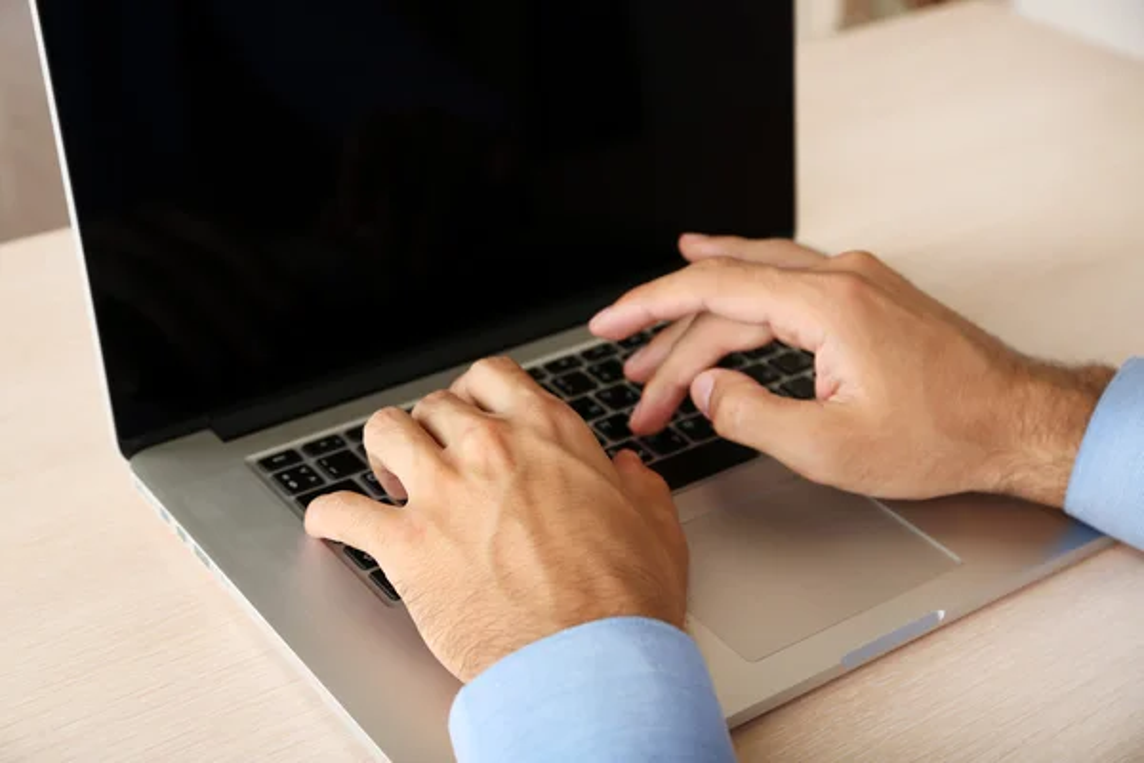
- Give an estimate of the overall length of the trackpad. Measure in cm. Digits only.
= 9.9
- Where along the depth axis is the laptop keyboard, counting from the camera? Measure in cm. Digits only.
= 89.1
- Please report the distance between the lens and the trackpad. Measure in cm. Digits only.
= 80.0
